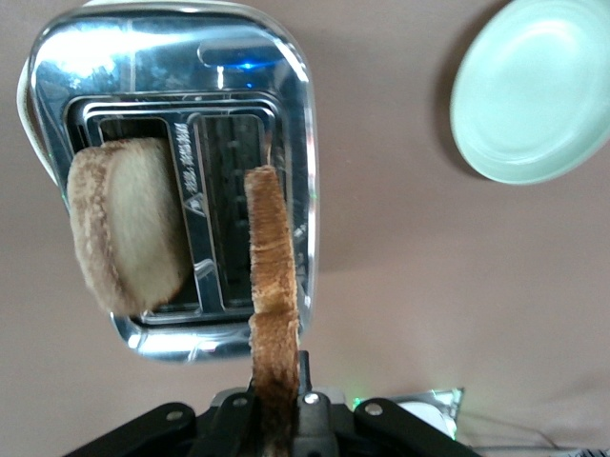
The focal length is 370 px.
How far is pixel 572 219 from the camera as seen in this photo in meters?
0.487

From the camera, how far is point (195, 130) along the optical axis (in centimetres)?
20.7

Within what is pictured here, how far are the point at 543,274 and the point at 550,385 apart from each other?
0.265 metres

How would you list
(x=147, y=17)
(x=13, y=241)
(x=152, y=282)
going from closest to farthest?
(x=147, y=17)
(x=152, y=282)
(x=13, y=241)

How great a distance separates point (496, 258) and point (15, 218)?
0.590 meters

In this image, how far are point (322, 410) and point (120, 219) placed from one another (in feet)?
0.447

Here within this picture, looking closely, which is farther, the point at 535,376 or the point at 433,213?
the point at 535,376

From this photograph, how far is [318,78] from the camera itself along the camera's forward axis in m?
0.369

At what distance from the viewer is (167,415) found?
10.7 cm

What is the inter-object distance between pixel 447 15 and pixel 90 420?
2.371 ft

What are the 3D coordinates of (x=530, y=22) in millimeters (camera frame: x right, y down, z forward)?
(215, -204, 355)

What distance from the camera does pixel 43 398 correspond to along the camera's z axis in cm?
53.5

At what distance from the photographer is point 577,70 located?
38.4 cm

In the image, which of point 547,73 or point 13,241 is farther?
point 13,241

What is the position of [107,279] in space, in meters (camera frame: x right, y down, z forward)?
(-0.100, 0.023, 0.183)

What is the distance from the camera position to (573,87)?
0.392 m

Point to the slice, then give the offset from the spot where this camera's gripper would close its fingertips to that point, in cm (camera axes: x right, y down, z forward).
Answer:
(272, 305), offset (-0.2, -3.8, -4.0)

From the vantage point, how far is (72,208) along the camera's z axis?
0.174 meters
